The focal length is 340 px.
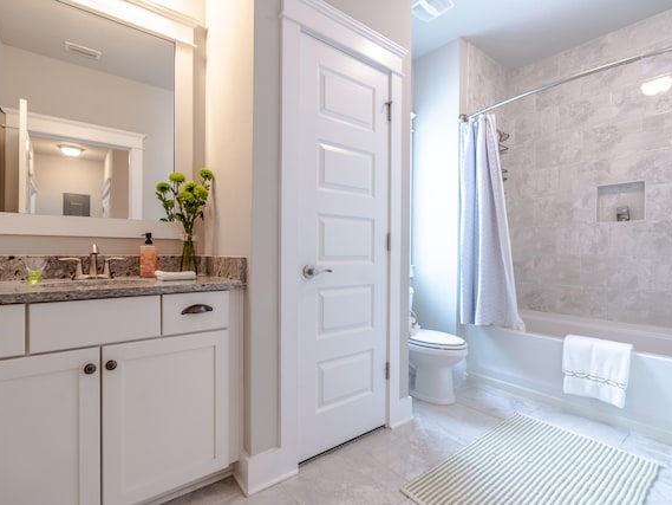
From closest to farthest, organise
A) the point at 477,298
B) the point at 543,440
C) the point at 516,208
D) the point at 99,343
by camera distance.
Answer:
the point at 99,343, the point at 543,440, the point at 477,298, the point at 516,208

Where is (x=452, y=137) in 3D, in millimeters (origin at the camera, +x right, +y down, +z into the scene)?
(953, -935, 2742)

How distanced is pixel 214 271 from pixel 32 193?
2.71ft

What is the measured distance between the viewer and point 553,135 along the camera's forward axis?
3.02 m

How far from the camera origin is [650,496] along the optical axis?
4.48 feet

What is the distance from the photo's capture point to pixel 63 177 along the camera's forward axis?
1514mm

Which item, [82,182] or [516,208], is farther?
[516,208]

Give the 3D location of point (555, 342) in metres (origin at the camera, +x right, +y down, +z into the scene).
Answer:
(1.43, 0.58, 2.19)

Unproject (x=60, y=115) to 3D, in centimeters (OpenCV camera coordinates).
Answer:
(-124, -62, 151)

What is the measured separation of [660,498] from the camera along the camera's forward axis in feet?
4.45

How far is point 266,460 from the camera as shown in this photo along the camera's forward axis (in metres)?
1.40

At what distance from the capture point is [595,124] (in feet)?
9.15

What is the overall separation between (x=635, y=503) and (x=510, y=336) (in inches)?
45.8

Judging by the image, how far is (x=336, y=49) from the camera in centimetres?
163

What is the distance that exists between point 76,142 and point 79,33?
1.64 feet

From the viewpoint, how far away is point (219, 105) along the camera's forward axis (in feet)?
5.45

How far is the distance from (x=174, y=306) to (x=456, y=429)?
1.63 m

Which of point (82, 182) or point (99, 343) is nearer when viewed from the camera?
point (99, 343)

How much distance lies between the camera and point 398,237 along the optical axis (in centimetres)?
192

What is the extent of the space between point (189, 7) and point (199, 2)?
7 cm

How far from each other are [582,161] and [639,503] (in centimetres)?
250

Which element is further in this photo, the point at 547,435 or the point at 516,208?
the point at 516,208

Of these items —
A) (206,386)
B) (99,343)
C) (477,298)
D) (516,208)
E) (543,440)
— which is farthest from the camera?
(516,208)
